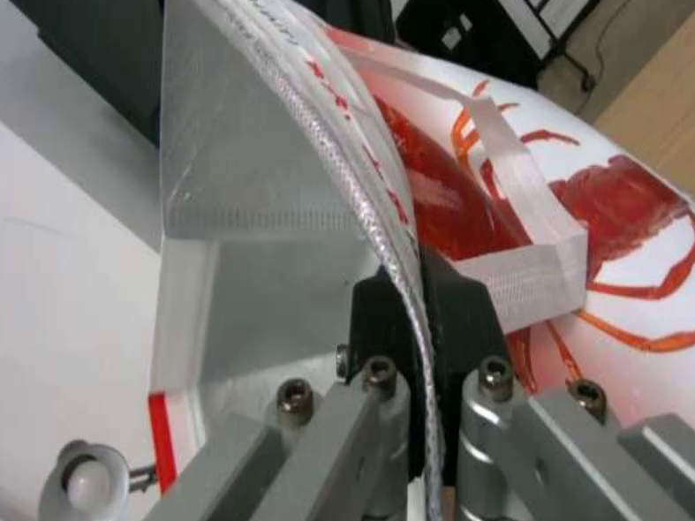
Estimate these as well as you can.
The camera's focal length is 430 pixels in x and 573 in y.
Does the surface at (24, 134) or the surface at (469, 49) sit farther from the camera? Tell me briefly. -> The surface at (469, 49), I'd say.
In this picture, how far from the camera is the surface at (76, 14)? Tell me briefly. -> Estimated at 72.7 centimetres.
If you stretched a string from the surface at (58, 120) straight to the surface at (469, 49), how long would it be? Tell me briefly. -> I'd say 218.9 centimetres.
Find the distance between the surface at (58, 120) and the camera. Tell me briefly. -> Looks like 85.9 centimetres.
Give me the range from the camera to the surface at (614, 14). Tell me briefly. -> Estimated at 218.3 centimetres.
